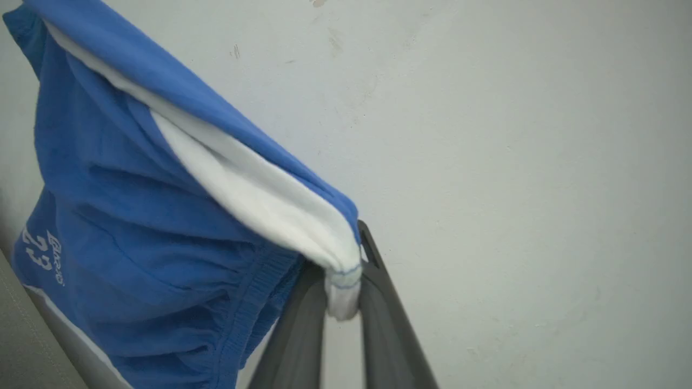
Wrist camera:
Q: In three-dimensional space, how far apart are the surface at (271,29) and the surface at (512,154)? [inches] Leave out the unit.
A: 9.5
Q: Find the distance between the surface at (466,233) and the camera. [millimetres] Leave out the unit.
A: 227
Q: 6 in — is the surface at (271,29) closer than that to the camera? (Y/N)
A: N
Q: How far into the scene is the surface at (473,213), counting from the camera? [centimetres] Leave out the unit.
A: 22.5
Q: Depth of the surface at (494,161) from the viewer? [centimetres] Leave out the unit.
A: 21.9
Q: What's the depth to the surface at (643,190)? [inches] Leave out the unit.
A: 7.9
